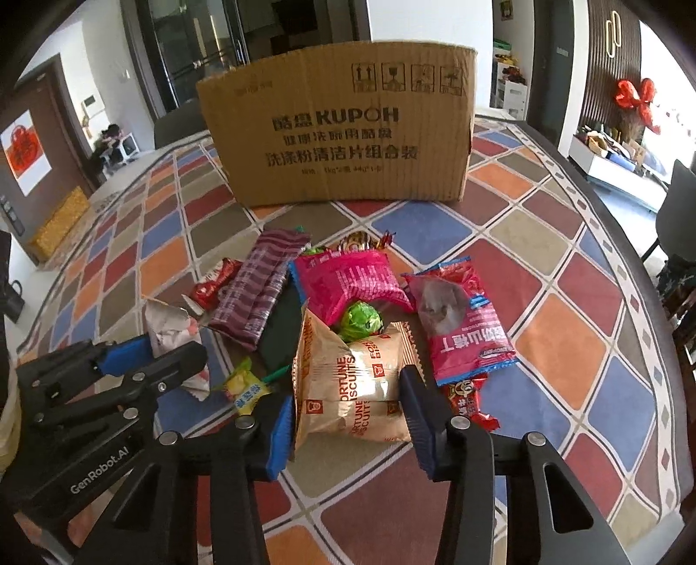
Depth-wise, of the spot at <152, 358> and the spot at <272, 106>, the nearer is the spot at <152, 358>.
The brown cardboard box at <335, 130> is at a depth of 18.4 cm.
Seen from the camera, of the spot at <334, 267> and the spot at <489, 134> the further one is the spot at <489, 134>.
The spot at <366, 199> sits 24.8 cm from the camera.
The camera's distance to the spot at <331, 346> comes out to 11.2 cm.
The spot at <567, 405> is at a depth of 11.6 cm.
